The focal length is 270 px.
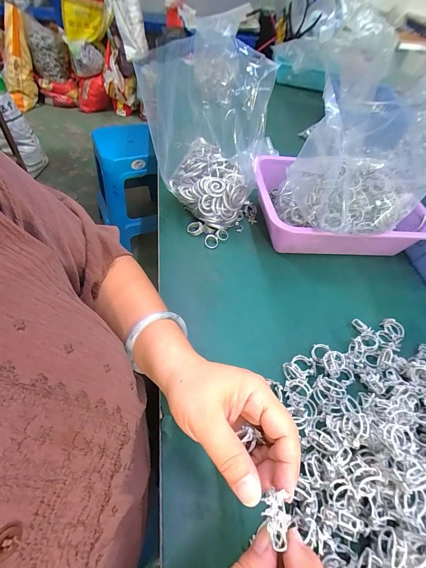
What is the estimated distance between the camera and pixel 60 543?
148 millimetres

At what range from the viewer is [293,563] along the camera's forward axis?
15.3 cm

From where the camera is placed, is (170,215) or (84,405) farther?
(170,215)

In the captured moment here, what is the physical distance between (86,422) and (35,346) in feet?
0.196

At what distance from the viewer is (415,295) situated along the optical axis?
46.2cm

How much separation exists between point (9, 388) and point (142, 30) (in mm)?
2434

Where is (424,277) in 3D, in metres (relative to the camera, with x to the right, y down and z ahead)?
(0.381, -0.012, 0.482)

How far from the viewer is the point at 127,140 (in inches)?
43.98

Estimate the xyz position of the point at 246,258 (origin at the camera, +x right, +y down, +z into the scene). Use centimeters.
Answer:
(5.7, -4.3, 45.8)

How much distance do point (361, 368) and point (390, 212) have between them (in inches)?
9.25

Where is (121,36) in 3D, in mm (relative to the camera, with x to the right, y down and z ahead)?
(-609, -1655, 1786)

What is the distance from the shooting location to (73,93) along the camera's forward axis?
2130 millimetres

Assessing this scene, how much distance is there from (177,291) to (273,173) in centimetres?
33.6

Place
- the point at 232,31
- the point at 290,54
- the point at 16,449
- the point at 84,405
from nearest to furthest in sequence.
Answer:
the point at 16,449 → the point at 84,405 → the point at 232,31 → the point at 290,54

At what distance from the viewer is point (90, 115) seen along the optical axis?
2.117 m

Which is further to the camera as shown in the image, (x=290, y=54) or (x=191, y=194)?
(x=290, y=54)

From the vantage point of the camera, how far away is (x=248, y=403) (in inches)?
7.58

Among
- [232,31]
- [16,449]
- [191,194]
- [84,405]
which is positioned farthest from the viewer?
[232,31]

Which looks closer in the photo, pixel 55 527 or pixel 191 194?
pixel 55 527

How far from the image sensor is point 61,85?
82.25 inches

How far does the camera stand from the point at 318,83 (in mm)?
999

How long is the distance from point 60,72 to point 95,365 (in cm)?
269.0

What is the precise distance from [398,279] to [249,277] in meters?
0.282
